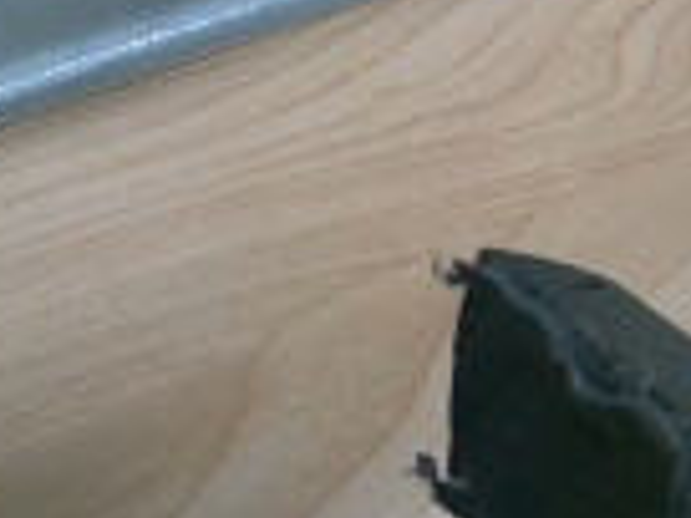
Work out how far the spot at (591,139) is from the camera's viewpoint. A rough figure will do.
0.21 m
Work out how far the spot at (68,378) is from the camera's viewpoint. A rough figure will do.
0.16 m
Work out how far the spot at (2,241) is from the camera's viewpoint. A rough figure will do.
0.16 m
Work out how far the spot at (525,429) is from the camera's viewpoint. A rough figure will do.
0.10 m
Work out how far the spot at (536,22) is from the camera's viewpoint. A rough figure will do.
0.22 m
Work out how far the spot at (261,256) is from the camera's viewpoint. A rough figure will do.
0.18 m
